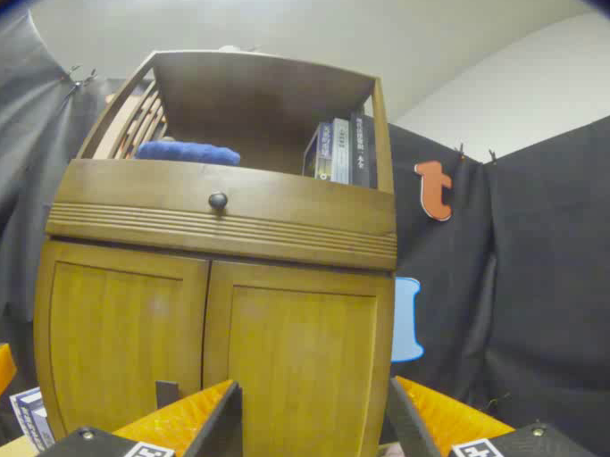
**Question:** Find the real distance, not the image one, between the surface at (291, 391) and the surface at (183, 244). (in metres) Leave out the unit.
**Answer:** 0.257

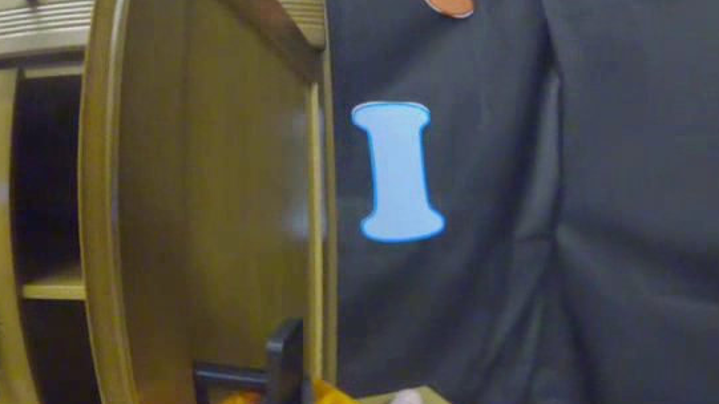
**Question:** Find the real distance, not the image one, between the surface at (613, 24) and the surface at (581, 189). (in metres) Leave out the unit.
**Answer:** 0.470

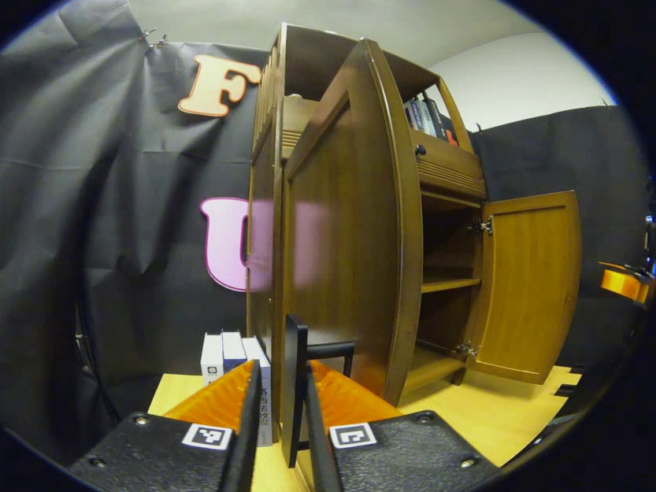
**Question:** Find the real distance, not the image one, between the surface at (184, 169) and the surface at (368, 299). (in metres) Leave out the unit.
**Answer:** 0.655

